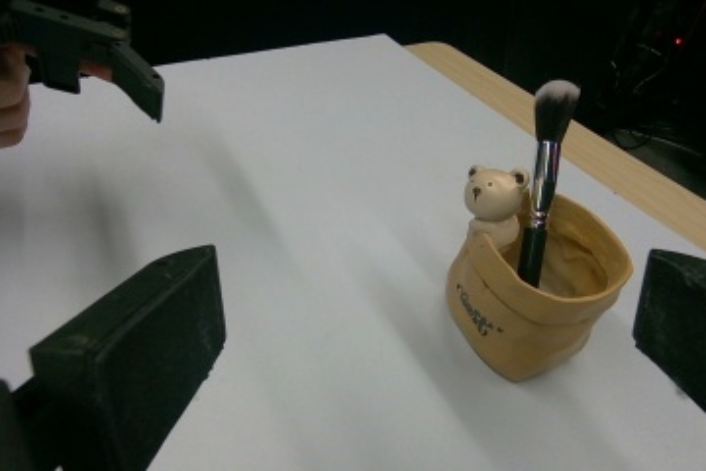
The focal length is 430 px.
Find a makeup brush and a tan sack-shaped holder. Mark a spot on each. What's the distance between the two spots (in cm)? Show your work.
Makeup brush: at (557, 93), depth: about 21.7 cm
Tan sack-shaped holder: at (526, 324), depth: about 20.0 cm
Difference across the image: about 11.7 cm
Depth difference = 21.7 - 20.0 = 1.7 cm
Total distance = sqrt(difference across the image^2 + depth difference^2) = sqrt(11.7^2 + 1.7^2) = 11.8 cm
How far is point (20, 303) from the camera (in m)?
0.252
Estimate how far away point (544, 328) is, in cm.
19.8
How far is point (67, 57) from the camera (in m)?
0.224
